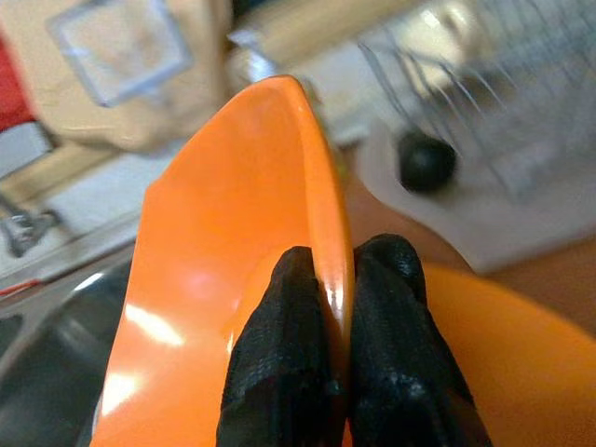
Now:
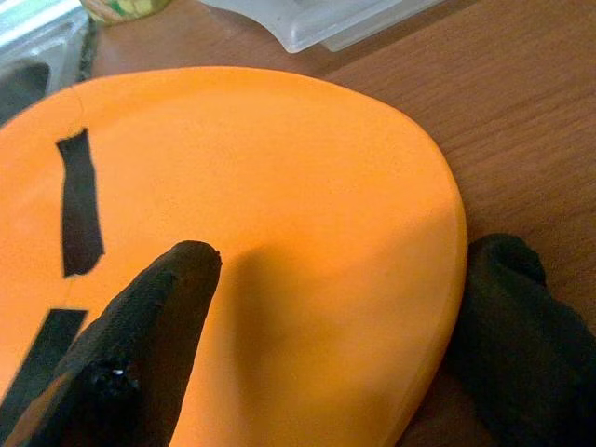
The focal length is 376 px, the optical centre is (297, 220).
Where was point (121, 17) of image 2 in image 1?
hidden
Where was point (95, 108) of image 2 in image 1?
hidden
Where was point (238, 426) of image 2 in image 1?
out of view
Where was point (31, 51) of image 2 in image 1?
hidden
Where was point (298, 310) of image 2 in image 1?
out of view
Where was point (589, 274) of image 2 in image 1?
out of view
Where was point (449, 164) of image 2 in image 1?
out of view
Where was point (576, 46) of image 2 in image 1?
out of view
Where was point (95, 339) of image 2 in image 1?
on the gripper
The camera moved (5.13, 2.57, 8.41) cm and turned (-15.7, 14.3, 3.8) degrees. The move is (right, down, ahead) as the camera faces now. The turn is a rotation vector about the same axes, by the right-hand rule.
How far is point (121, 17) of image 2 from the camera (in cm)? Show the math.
Same point in image 1: hidden, so can't triangulate
Depth ~ 31.9 cm
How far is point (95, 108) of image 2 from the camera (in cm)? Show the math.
Same point in image 1: hidden, so can't triangulate
Depth ~ 19.3 cm
